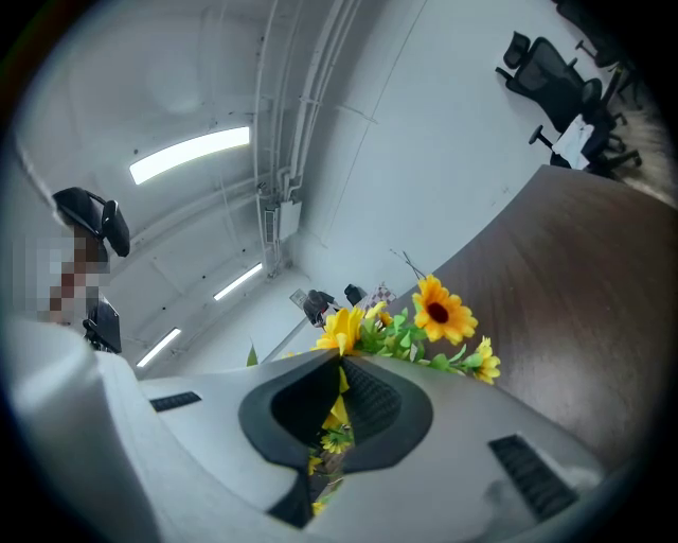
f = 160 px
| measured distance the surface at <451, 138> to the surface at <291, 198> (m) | 2.59 |
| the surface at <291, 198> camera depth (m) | 2.77 |
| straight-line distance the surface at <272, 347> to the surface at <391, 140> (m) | 4.67 |
